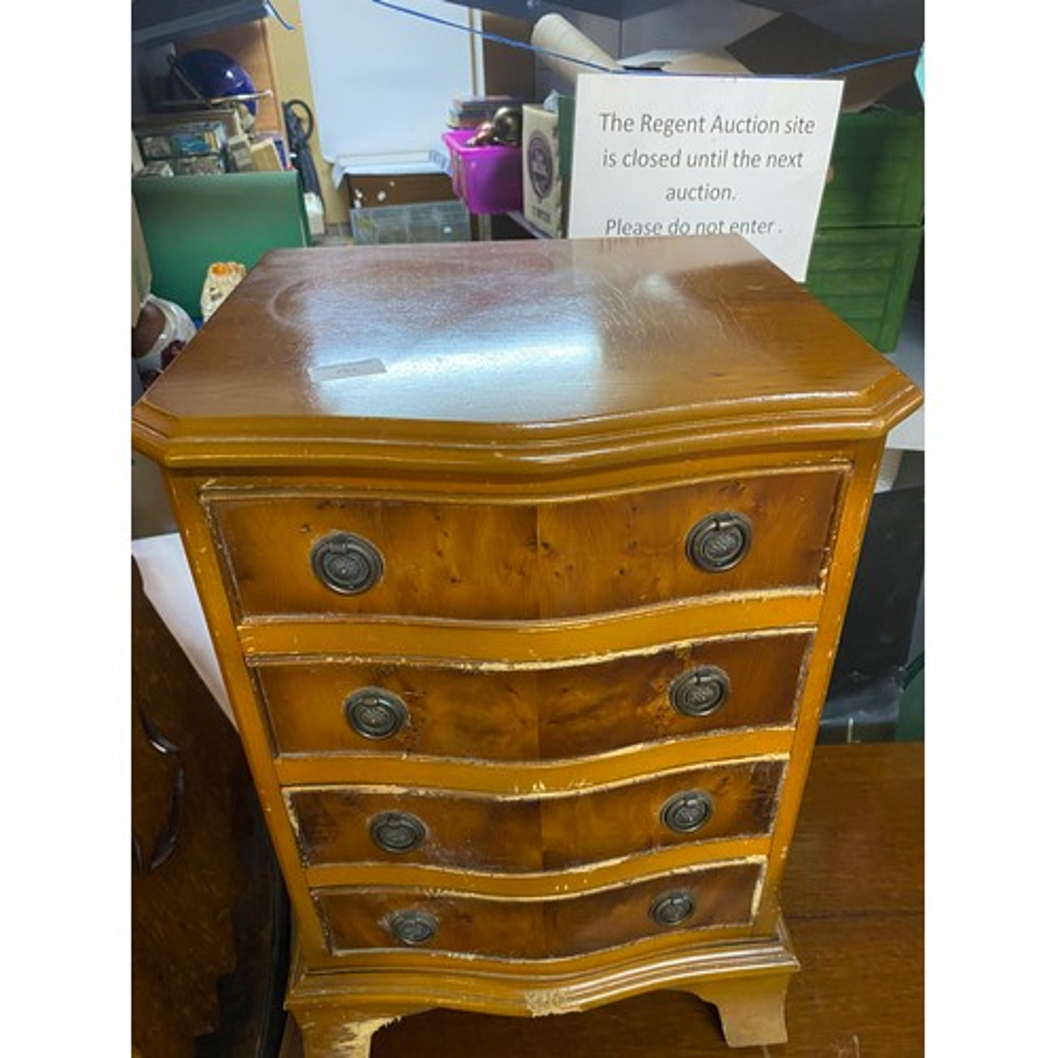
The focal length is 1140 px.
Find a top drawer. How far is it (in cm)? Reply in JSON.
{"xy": [521, 551], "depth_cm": 77.0}
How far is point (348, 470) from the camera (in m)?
0.738
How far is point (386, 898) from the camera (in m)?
0.951
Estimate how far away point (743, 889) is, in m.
0.977
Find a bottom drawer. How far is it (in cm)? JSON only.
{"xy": [538, 917], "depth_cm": 95.5}
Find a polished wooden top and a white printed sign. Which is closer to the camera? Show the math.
Polished wooden top: pixel (515, 358), depth ≈ 78.6 cm
White printed sign: pixel (703, 159), depth ≈ 106.6 cm
Depths: 78.6 < 106.6
Closer: polished wooden top
